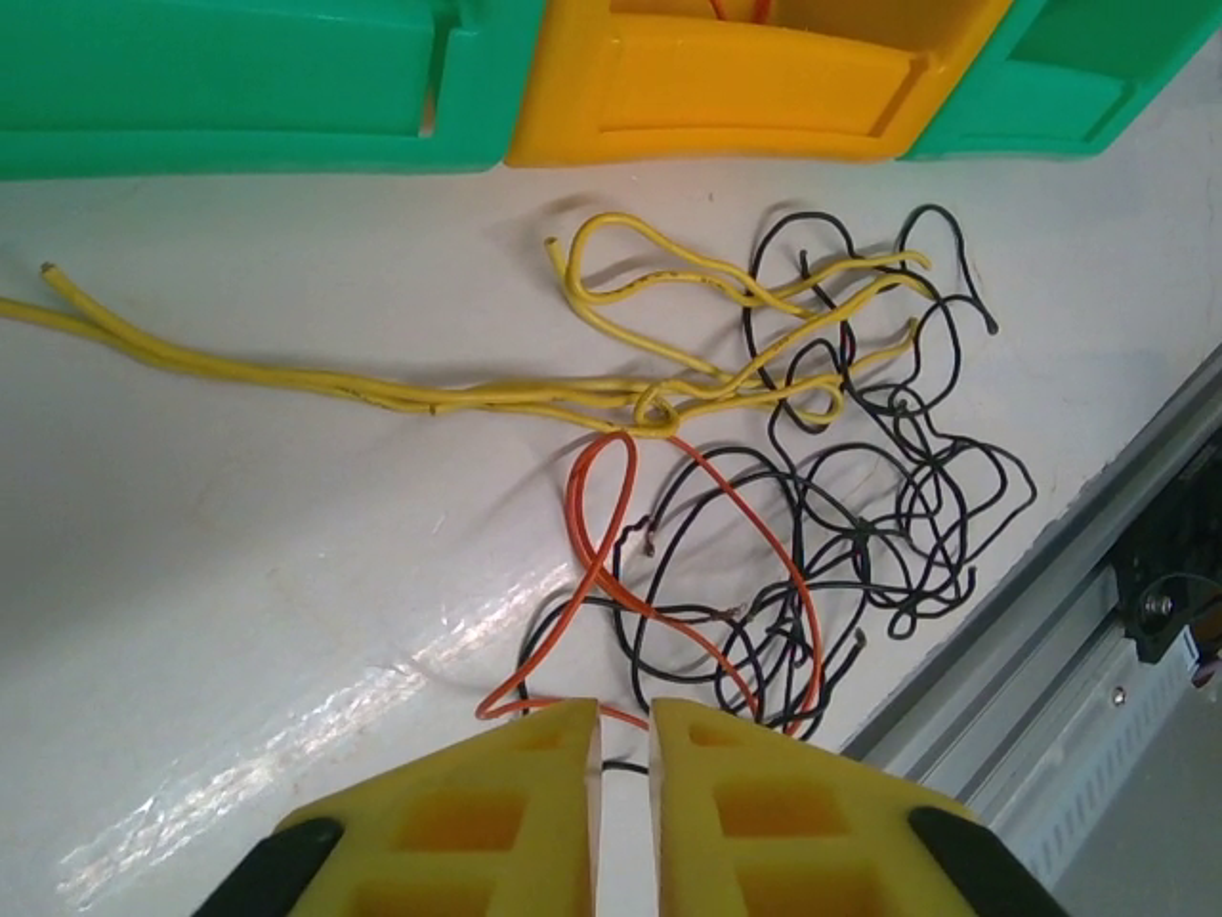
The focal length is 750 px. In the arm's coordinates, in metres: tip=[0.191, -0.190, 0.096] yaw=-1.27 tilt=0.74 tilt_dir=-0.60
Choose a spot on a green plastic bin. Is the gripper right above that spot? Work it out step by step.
Green plastic bin: at (121, 86)
Going straight down, the gripper lands at: (400, 617)
Offset right in the image ≈ -0.050 m
Offset up in the image ≈ 0.085 m
Image right, in the arm's axes = (cos(yaw), sin(yaw)) = (cos(-1.27), sin(-1.27)) = (0.296, -0.955)
Image up, in the arm's axes = (-sin(yaw), cos(yaw)) = (0.955, 0.296)
Move = offset right × image right + offset up × image up = -0.050 × (0.296, -0.955) + 0.085 × (0.955, 0.296) = (0.066, 0.073) m
New position = tip + move = (0.191, -0.190) + (0.066, 0.073) = (0.257, -0.117) m
Length of the move = √(0.066² + 0.073²) = 0.098 m
Lined up (within 0.02 m)? 0.098 ≥ 0.02, so no
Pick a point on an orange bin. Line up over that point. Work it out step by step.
Orange bin: at (634, 77)
Going straight down, the gripper lands at: (400, 617)
Offset right in the image ≈ 0.029 m
Offset up in the image ≈ 0.104 m
Image right, in the arm's axes = (cos(yaw), sin(yaw)) = (cos(-1.27), sin(-1.27)) = (0.296, -0.955)
Image up, in the arm's axes = (-sin(yaw), cos(yaw)) = (0.955, 0.296)
Move = offset right × image right + offset up × image up = 0.029 × (0.296, -0.955) + 0.104 × (0.955, 0.296) = (0.108, 0.003) m
New position = tip + move = (0.191, -0.190) + (0.108, 0.003) = (0.299, -0.187) m
Length of the move = √(0.108² + 0.003²) = 0.108 m
Lined up before moving (within 0.02 m)? 0.108 ≥ 0.02, so no
